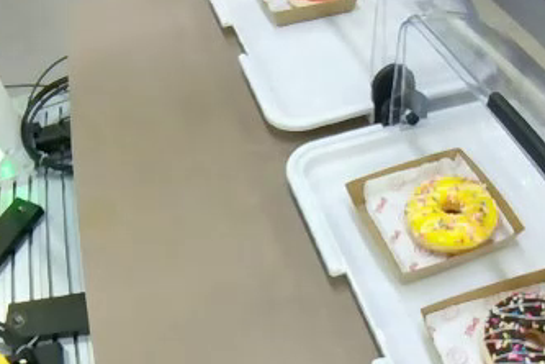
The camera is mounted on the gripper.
Suppose the yellow donut at (x=450, y=213) leans over sideways onto the sprinkled donut at (x=535, y=345). Which side of the yellow donut at (x=450, y=213) should be propped, left or right, camera's view?
Answer:
Right.
If the sprinkled donut at (x=535, y=345) and the yellow donut at (x=450, y=213) swapped places, on which side of the sprinkled donut at (x=535, y=345) would the yellow donut at (x=450, y=213) then be in the image, left or right?
Answer:
Right.
